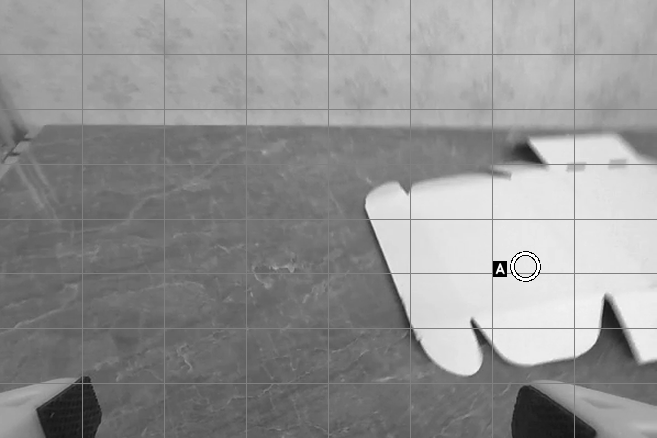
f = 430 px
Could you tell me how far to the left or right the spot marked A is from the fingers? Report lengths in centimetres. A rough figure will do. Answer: Right 17 centimeters.
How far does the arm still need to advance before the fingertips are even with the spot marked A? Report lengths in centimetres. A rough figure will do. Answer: ~22 centimeters.
